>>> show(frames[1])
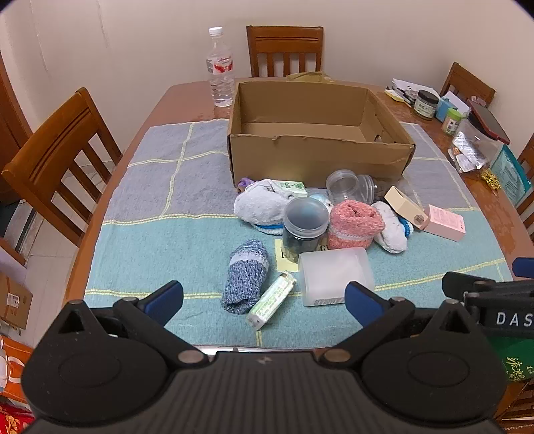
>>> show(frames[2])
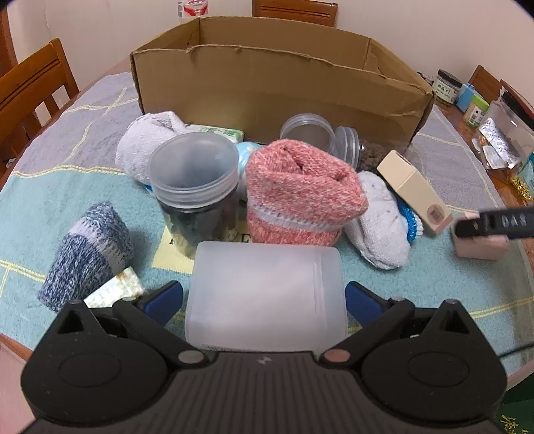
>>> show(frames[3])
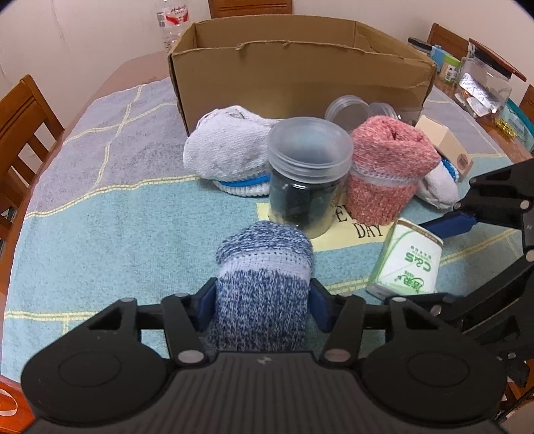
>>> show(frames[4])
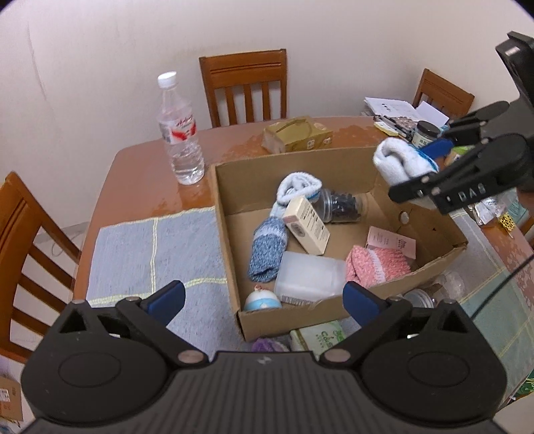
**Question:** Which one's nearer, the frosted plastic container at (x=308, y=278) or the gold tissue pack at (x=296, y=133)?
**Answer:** The frosted plastic container

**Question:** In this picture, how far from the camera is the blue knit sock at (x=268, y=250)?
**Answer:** 297 millimetres

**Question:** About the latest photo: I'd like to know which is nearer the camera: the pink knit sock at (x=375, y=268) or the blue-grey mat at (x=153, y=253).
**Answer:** The pink knit sock

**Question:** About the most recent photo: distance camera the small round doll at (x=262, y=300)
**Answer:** 262 millimetres

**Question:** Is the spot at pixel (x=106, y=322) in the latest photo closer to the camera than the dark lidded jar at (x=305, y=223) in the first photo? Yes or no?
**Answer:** Yes

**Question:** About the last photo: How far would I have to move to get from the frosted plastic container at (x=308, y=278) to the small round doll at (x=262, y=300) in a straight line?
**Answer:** 63 millimetres

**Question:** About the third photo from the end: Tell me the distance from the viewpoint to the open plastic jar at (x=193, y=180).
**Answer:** 121 millimetres

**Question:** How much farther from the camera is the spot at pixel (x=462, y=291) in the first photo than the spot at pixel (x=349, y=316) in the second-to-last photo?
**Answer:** 41 millimetres

